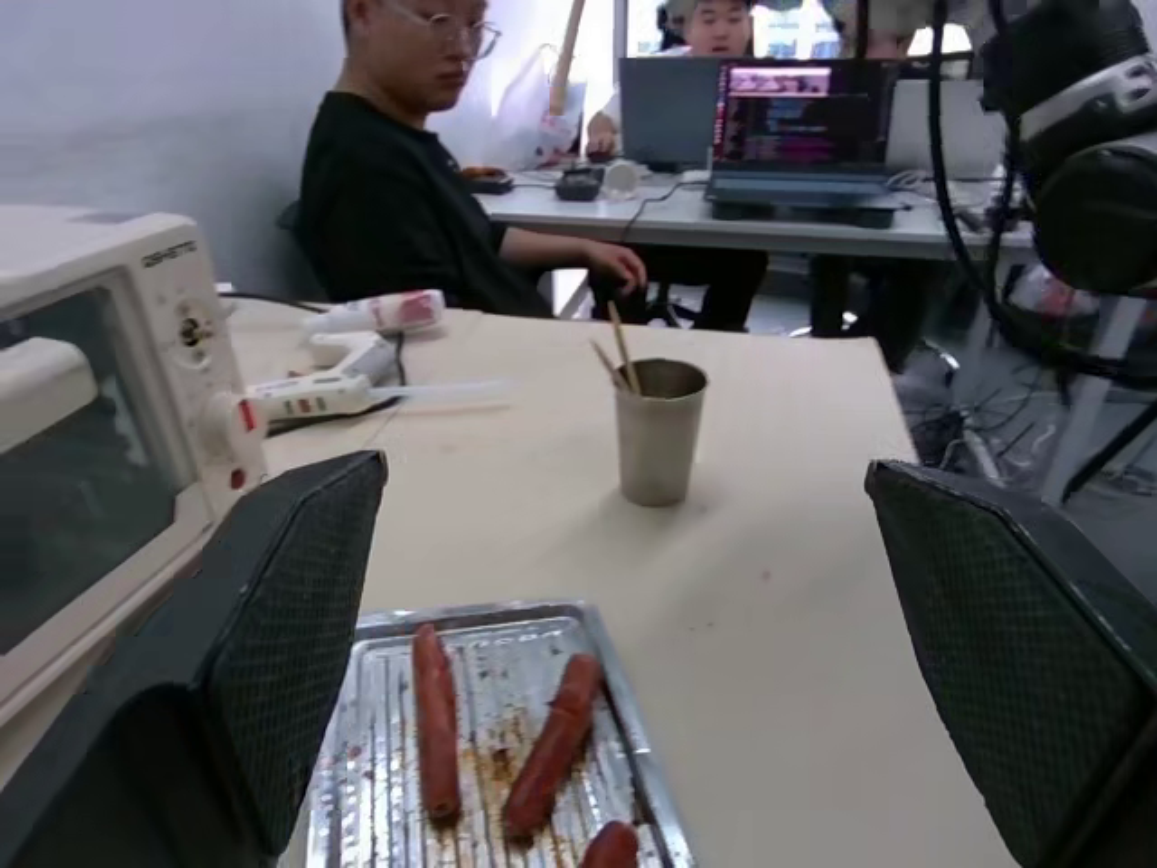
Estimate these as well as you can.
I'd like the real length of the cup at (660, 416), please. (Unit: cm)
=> 10.0 cm
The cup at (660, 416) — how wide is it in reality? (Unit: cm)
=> 5.1 cm
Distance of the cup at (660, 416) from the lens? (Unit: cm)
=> 44.4 cm
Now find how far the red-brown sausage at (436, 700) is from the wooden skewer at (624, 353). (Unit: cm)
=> 26.3 cm
